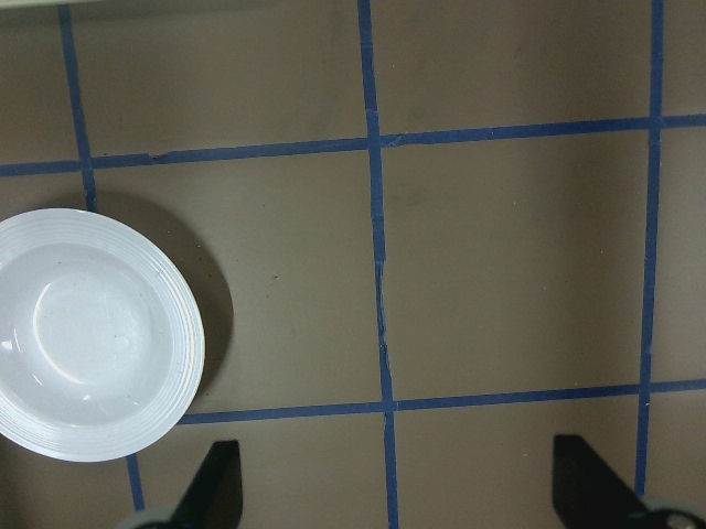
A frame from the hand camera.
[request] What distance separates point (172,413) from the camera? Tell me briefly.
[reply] Estimated at 17.4 inches.
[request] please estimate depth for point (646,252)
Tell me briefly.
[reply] That's 17.8 inches.
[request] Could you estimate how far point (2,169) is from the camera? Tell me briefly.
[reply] I'd say 17.2 inches.
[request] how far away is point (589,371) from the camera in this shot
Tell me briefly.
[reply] Somewhere near 18.6 inches.
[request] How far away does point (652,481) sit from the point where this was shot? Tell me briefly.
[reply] It's 19.4 inches away.
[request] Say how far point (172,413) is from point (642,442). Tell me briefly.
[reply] Approximately 17.1 inches.
